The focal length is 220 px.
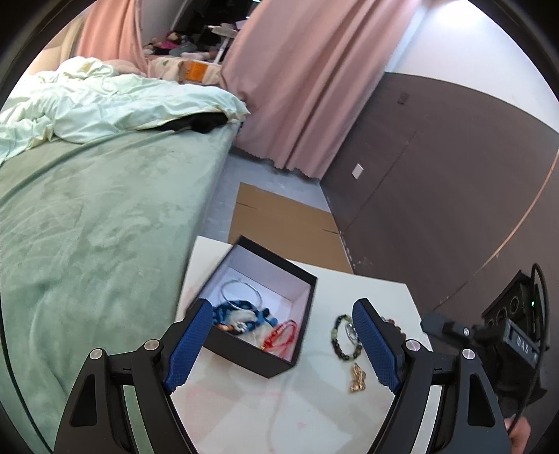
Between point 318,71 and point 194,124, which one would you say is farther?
point 318,71

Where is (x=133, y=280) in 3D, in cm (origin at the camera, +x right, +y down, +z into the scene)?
(-16.6, 4.3, 19.9)

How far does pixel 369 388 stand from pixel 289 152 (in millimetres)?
1533

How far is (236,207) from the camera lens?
1103mm

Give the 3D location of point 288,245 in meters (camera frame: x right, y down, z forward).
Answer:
(0.033, 0.013, 1.055)

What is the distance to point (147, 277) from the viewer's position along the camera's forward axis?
0.211m

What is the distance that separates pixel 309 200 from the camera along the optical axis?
4.877 feet

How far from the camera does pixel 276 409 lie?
166 mm

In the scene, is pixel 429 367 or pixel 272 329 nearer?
pixel 429 367

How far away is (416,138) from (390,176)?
25.7 cm

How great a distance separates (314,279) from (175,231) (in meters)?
0.200

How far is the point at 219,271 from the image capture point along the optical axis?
214 millimetres

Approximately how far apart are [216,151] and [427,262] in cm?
82.6

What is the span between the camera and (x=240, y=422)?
0.473 ft

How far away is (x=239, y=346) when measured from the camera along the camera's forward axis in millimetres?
159

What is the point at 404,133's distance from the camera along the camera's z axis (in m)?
0.923

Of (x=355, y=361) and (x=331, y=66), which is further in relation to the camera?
(x=331, y=66)

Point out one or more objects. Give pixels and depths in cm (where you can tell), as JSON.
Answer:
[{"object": "bead bracelet", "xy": [341, 339]}, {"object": "white desk", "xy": [280, 412], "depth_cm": 16.5}, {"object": "blue bracelet", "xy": [245, 314]}]
